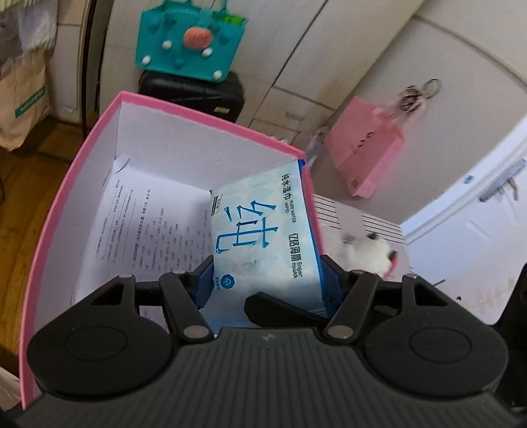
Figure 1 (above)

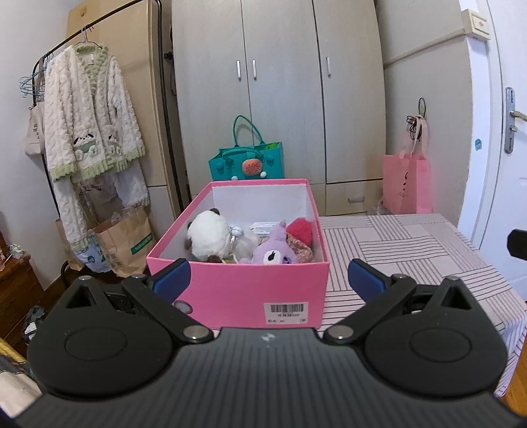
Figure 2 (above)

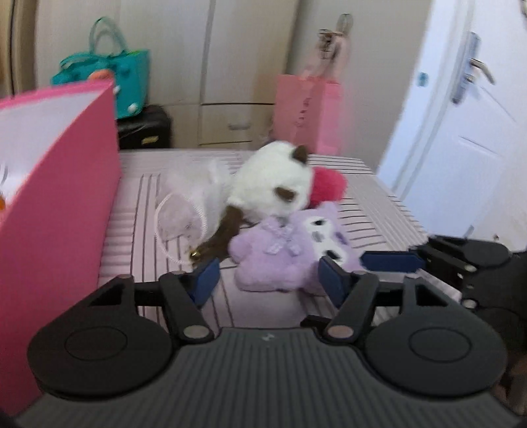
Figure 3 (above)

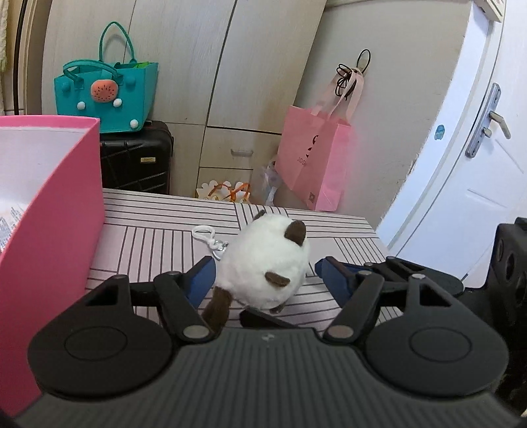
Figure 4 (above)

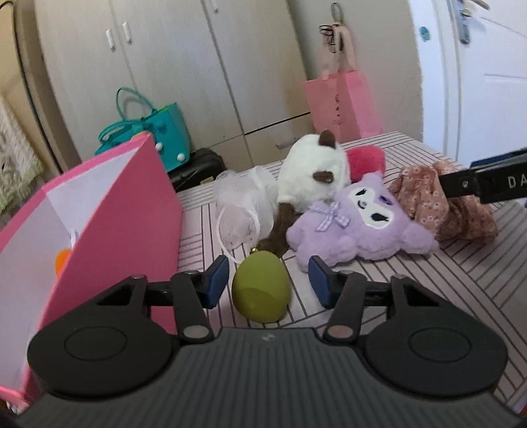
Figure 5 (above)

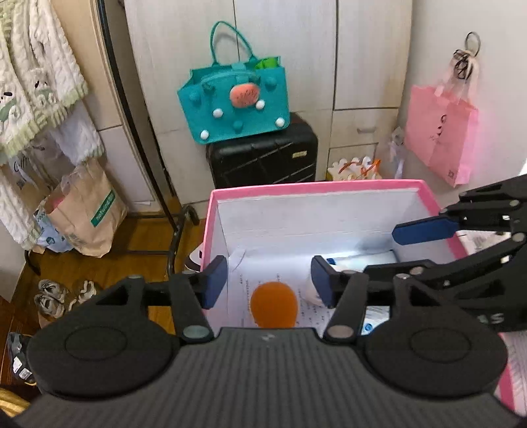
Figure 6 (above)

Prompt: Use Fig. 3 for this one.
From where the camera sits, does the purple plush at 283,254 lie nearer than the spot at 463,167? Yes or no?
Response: Yes

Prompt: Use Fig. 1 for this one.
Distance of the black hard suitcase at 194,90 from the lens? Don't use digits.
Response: Sixty-seven centimetres

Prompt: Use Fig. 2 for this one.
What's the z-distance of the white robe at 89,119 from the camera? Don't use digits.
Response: Eighty-three centimetres

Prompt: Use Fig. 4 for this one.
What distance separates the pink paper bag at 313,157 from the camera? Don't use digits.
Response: Seventy-one centimetres

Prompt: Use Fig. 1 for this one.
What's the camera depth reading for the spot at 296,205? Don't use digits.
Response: Fifteen centimetres

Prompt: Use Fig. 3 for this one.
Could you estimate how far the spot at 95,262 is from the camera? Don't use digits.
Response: Fifteen centimetres

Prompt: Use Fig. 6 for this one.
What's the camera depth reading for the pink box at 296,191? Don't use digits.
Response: Twenty-one centimetres

